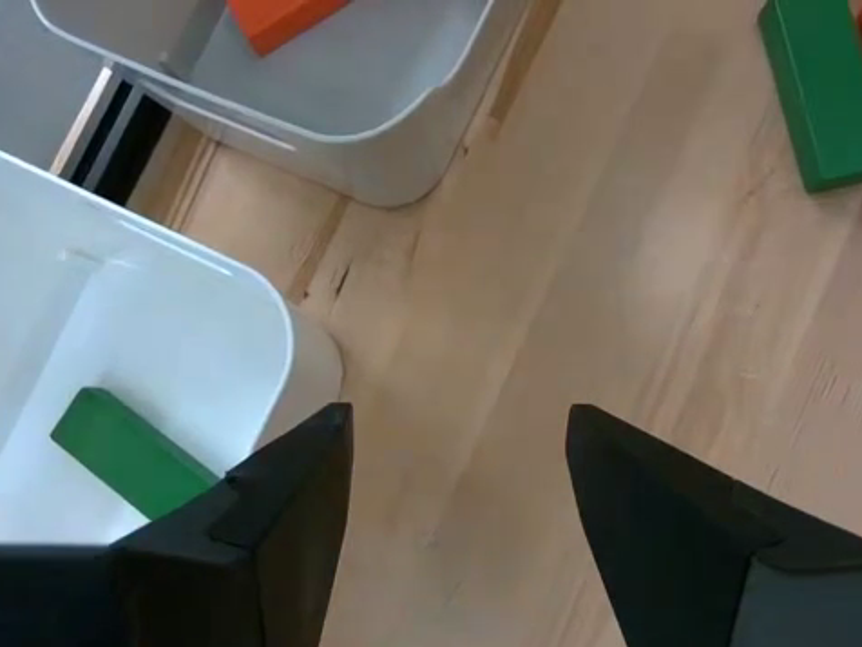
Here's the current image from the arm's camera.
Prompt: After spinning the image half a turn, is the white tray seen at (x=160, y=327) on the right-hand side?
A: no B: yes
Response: B

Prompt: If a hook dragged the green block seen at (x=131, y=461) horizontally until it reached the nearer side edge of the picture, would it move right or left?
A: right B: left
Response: B

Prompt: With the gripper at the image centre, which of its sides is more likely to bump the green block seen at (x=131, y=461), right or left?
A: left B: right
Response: A

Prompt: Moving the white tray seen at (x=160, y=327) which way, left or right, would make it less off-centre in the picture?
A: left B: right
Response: B

